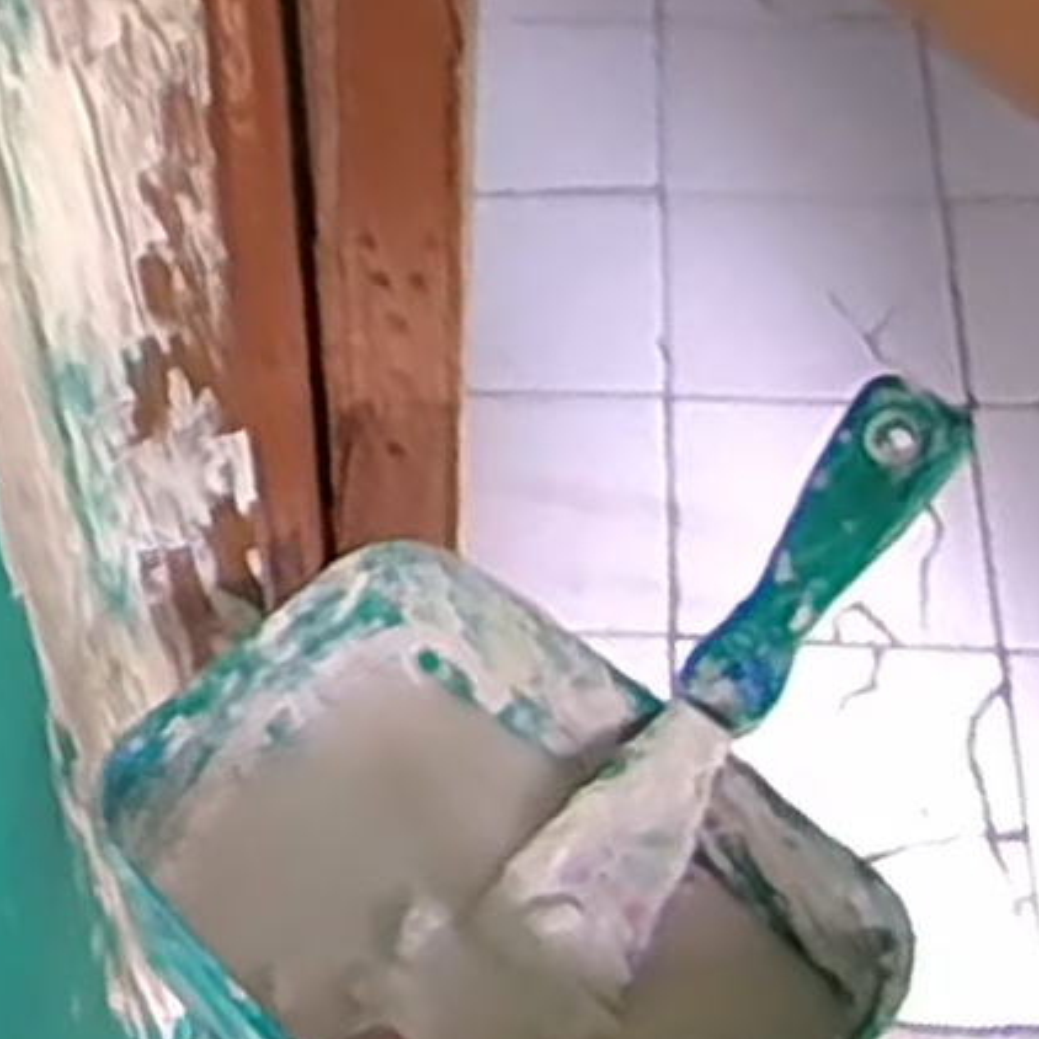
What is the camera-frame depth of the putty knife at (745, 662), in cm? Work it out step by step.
Edge pixels: (914, 382), (535, 961)
True span across the view ≈ 18.2 cm
Span in the image = sqrt((914 - 535)^2 + (961 - 382)^2) = 692 px
Focal length ≈ 1850 px
Depth = focal length * true span / span in the image = 1850 * 18.2 / 692 = 48.7 cm
